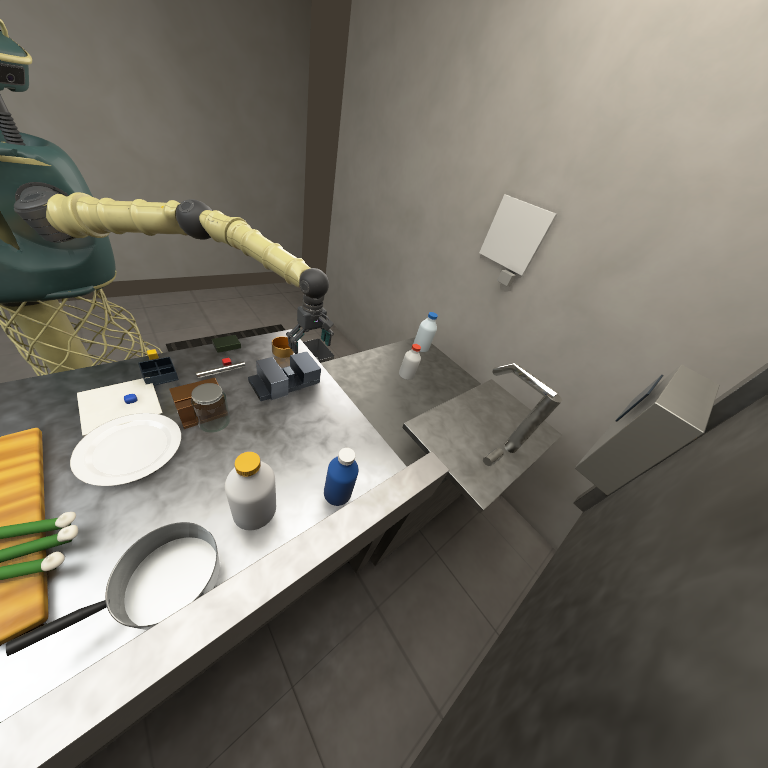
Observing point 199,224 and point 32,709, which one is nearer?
point 32,709

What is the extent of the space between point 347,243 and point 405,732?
311.4 centimetres

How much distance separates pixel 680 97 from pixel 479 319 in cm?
110.2

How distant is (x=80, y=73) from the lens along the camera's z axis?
2.080 metres

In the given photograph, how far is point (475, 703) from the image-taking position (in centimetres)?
56.4

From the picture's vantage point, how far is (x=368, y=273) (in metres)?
2.544

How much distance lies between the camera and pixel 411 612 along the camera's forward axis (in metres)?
1.476

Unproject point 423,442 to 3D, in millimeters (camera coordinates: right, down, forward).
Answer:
(153, 227, 1121)

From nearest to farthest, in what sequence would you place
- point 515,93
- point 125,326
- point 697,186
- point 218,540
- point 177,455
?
point 218,540
point 177,455
point 697,186
point 515,93
point 125,326

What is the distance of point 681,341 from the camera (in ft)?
3.831

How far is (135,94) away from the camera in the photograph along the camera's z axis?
228.4cm

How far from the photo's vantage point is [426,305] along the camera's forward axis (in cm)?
214.0

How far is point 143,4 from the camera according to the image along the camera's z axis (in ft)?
6.756

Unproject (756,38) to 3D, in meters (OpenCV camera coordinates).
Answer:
(1.113, -1.032, 0.863)

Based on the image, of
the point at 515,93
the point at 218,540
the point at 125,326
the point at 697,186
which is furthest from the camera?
the point at 125,326

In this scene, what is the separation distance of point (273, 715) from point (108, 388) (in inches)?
54.85

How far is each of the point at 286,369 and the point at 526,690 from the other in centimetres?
112.6

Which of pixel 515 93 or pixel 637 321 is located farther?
pixel 515 93

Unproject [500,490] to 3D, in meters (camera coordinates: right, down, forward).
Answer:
(0.419, 0.383, 1.039)

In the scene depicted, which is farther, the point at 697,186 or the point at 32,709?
the point at 697,186

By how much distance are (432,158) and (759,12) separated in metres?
1.258

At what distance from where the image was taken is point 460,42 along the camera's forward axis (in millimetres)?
1470

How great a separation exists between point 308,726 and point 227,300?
3.330 metres
